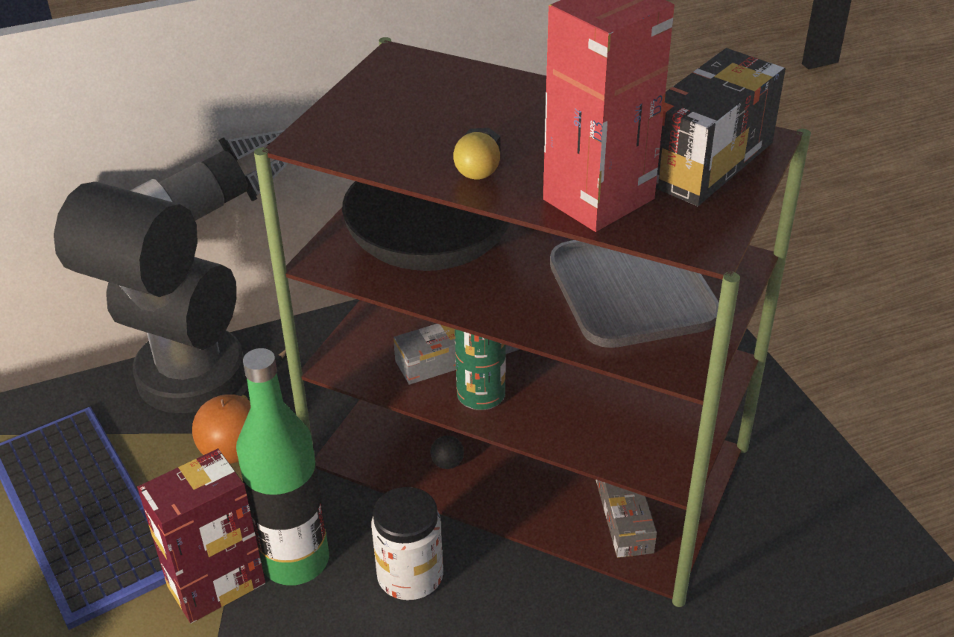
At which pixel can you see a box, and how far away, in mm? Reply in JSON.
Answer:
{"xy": [604, 105], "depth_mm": 942}

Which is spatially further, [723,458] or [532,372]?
[723,458]

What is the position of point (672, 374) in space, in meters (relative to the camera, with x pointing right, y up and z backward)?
(0.182, -0.052, -1.100)

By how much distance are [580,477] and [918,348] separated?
4.488 ft

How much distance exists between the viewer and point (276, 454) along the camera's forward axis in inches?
45.82

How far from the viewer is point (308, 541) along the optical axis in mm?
1255

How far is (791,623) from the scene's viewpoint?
1243mm

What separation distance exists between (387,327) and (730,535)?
0.457 m

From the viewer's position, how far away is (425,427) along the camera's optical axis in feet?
4.788

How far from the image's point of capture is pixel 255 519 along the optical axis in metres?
1.235

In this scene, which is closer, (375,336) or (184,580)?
(184,580)

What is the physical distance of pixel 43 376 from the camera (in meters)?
1.742

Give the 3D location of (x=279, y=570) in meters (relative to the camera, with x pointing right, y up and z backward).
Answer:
(-0.213, -0.272, -1.275)

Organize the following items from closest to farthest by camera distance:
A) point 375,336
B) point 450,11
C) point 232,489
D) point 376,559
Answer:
point 232,489, point 376,559, point 375,336, point 450,11

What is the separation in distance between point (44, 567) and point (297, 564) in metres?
0.283

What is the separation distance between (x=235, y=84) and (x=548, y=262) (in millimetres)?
582

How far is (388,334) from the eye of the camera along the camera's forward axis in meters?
1.370

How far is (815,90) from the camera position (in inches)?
130.02
